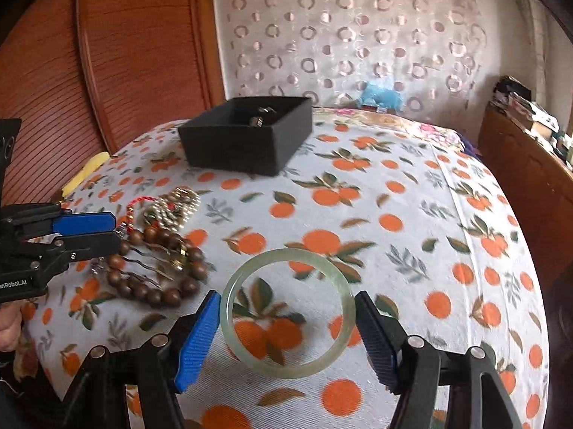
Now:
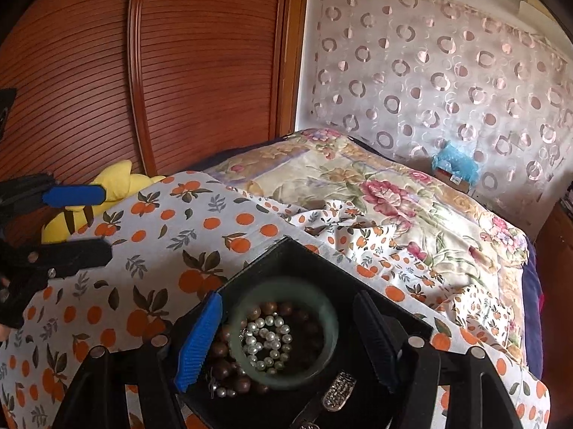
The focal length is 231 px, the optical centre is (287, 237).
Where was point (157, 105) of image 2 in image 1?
[115, 110]
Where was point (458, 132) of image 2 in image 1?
[374, 71]
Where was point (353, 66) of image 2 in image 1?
[266, 44]
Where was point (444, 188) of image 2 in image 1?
[368, 114]
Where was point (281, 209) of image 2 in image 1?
hidden
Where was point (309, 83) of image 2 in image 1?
[231, 70]
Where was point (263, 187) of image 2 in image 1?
hidden
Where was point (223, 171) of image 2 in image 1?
hidden
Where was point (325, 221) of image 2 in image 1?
hidden
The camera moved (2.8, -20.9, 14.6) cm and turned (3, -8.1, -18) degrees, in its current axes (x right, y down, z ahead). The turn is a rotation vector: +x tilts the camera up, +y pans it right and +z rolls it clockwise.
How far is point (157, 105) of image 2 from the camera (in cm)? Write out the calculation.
In image 1: (115, 110)
Lens distortion: too large to triangulate
Depth by eye ~ 61.2 cm
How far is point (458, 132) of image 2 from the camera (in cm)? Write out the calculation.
In image 1: (374, 71)
Lens distortion: too large to triangulate
Depth by eye ~ 124.2 cm
